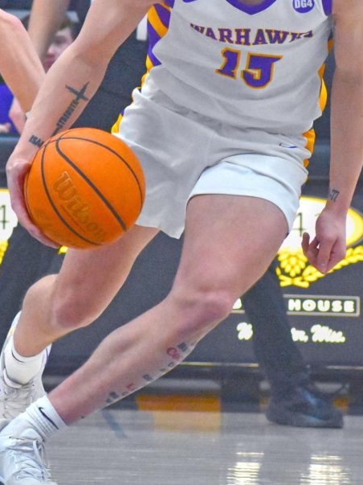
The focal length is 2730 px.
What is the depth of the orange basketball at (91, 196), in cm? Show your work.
Edges: (23, 188), (145, 188)
Physical span ≈ 28.2 cm
Apparent span = 145 − 23 = 122 px
Distance = focal length × physical span ÷ apparent span = 2730 × 28.2 ÷ 122 = 631.0 cm
